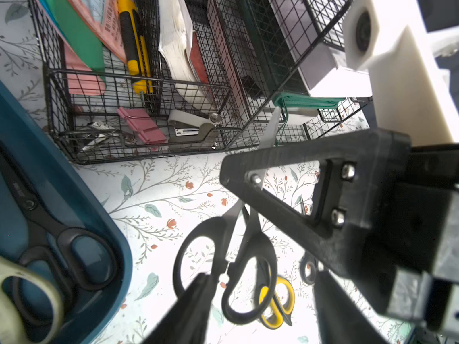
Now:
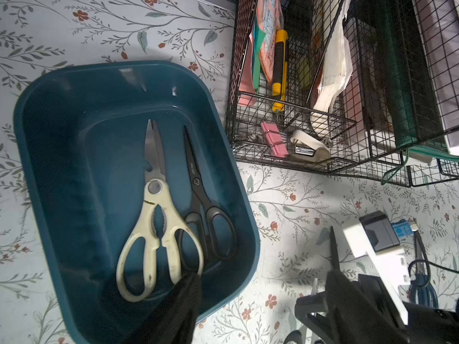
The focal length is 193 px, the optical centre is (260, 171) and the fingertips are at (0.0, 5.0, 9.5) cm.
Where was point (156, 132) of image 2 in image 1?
out of view
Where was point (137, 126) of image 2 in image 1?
out of view
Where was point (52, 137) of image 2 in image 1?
out of view
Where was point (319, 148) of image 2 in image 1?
[203, 125]
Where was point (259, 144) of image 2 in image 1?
[120, 134]
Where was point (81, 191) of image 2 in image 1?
out of view
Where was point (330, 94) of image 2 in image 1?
[180, 57]
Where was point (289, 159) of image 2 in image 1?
[168, 144]
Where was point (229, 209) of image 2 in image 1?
[96, 225]
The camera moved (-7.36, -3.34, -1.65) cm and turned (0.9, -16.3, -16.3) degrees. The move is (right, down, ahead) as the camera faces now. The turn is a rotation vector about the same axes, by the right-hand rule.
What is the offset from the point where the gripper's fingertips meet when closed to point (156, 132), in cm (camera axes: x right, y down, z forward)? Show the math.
In image 1: out of view, so can't triangulate
Depth ≈ 25.0 cm
Right of the camera ≈ -13.5 cm
Down from the camera ≈ -4.7 cm
Offset = (right, down, depth) - fingertips = (-13.5, -4.7, 25.0) - (0.0, 5.0, 9.5) = (-13.5, -9.7, 15.5) cm
Is that point where the fingertips would close? no
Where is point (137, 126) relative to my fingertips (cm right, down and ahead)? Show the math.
In image 1: out of view, so can't triangulate
Depth ≈ 24.4 cm
Right of the camera ≈ -15.6 cm
Down from the camera ≈ -5.4 cm
Offset = (right, down, depth) - fingertips = (-15.6, -5.4, 24.4) - (0.0, 5.0, 9.5) = (-15.6, -10.4, 14.9) cm
Is that point where the fingertips would close? no
